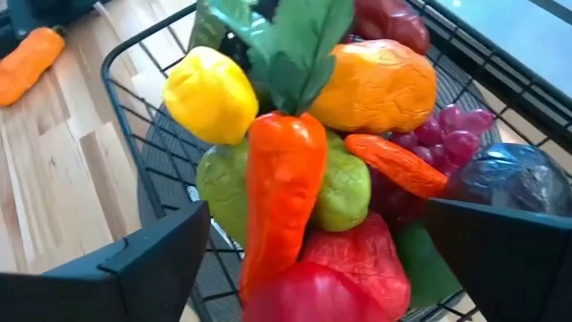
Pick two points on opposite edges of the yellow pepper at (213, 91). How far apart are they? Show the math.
Actual span ≈ 5.0 cm
Endpoints: (190, 131), (232, 60)
Span in pixels = √((232 − 190)² + (131 − 60)²) = 82 px
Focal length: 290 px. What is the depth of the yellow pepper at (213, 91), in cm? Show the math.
Depth = focal length × actual span ÷ span in pixels = 290 × 5.0 ÷ 82 = 17.7 cm
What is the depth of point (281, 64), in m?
0.113
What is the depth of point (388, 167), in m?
0.172
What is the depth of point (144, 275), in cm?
6.6
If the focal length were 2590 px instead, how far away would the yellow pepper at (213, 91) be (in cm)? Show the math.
Depth = focal length × actual span ÷ span in pixels = 2590 × 5.0 ÷ 82 = 157.9 cm
